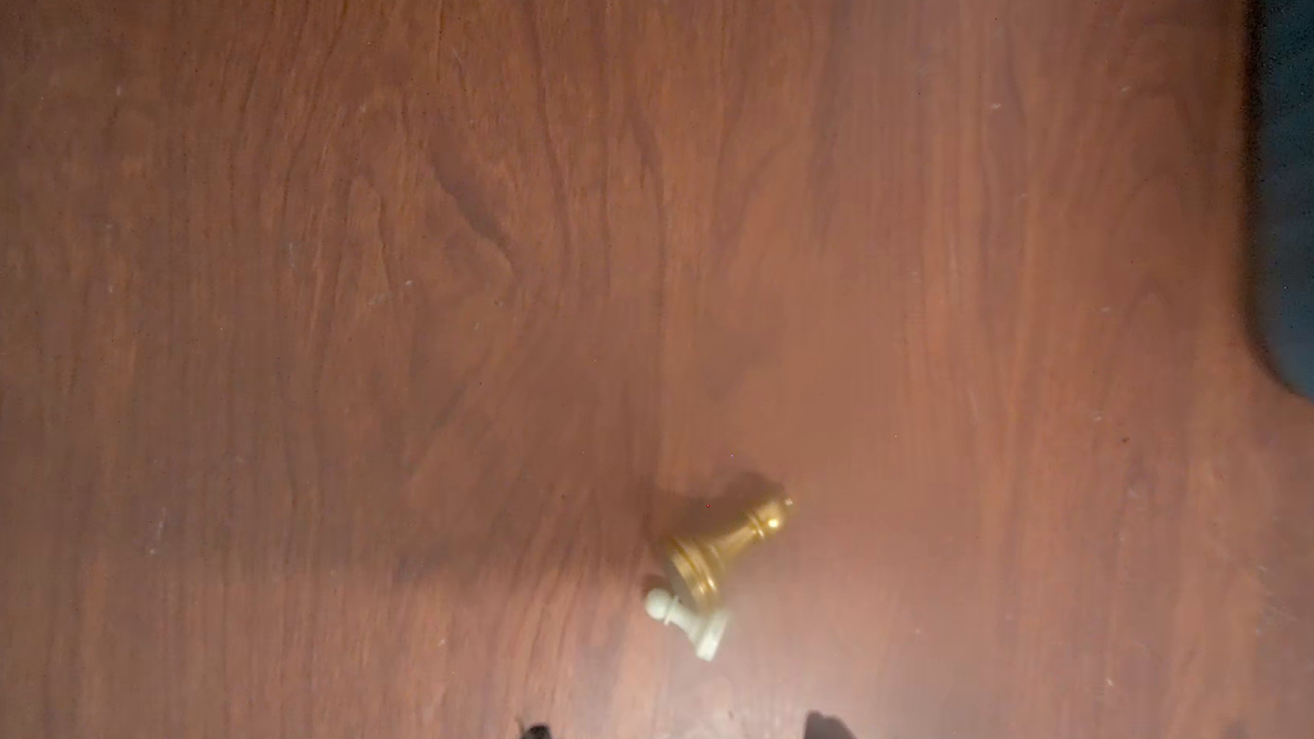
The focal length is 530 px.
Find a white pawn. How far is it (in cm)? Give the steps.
Pixel: (703, 630)
Opposite edges: (647, 612), (721, 636)
Span in pixels = √((721 - 647)² + (636 - 612)²) = 78 px
Real span ≈ 2.4 cm
Distance = focal length · real span / span in pixels = 530 · 2.4 / 78 = 16.3 cm
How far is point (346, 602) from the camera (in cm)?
15.8
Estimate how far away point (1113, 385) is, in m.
0.182
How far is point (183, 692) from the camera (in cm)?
15.4
